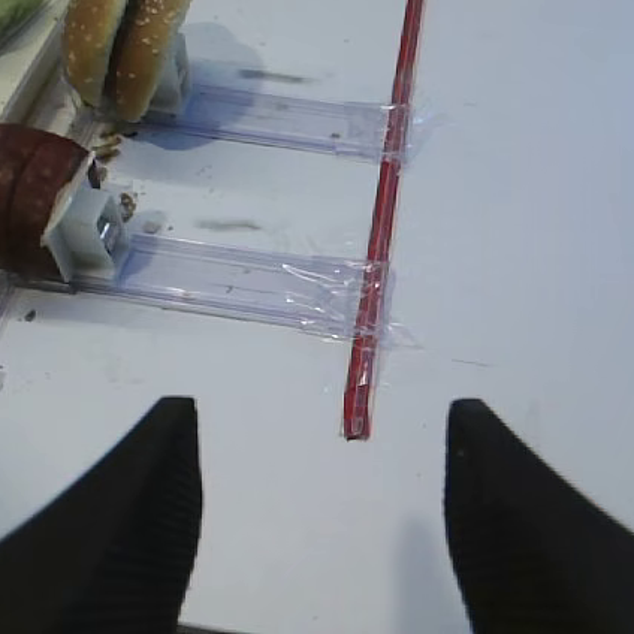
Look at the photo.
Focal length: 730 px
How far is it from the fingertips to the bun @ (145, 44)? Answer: ~25.4 cm.
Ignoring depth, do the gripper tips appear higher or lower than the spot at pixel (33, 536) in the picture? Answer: Higher.
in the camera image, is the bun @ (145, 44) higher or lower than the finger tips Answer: Higher.
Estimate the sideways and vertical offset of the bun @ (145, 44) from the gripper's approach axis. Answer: 7.8 cm left, 4.1 cm up.
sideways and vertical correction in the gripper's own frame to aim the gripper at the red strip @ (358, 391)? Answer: 1.6 cm right, 9.5 cm down.
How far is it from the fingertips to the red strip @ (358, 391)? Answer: ~19.3 cm.
